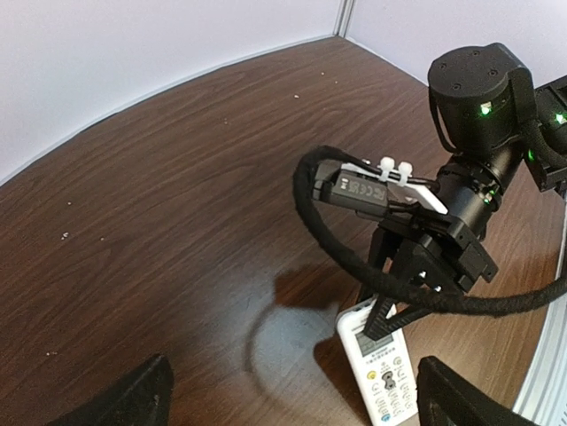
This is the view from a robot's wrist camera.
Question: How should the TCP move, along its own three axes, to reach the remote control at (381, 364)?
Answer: right by 7.2 cm; down by 10.9 cm; forward by 8.8 cm

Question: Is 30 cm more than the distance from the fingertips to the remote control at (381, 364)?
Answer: yes

